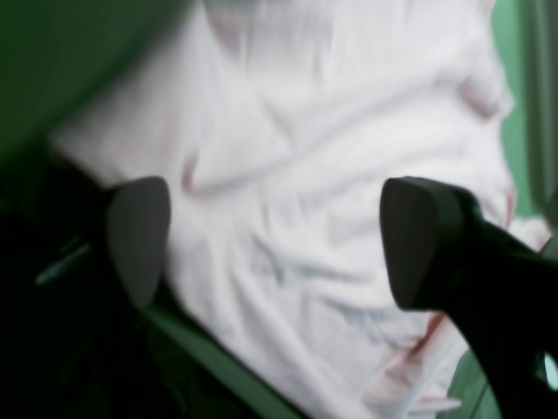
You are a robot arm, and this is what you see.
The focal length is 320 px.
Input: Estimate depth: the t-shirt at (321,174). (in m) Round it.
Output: 0.27 m
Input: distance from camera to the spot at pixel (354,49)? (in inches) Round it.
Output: 11 in
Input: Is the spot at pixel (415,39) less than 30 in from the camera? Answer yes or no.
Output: yes
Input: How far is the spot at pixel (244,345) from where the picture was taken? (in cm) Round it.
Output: 24 cm
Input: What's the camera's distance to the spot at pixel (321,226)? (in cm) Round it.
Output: 28 cm
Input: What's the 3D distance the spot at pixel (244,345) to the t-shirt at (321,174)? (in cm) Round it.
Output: 15 cm
